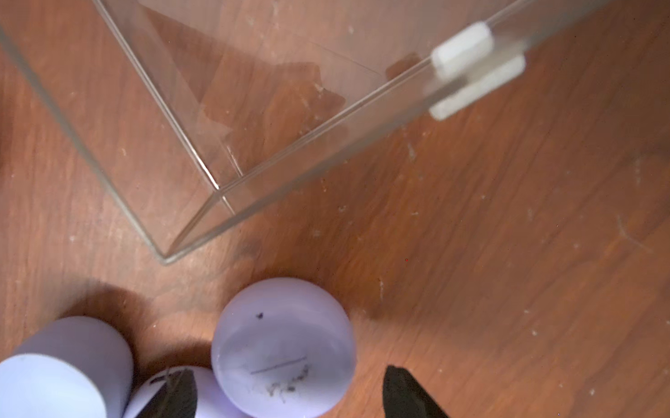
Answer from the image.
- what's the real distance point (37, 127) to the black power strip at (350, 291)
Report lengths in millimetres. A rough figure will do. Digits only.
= Can't see any black power strip
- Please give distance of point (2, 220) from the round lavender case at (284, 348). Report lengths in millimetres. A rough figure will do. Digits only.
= 105
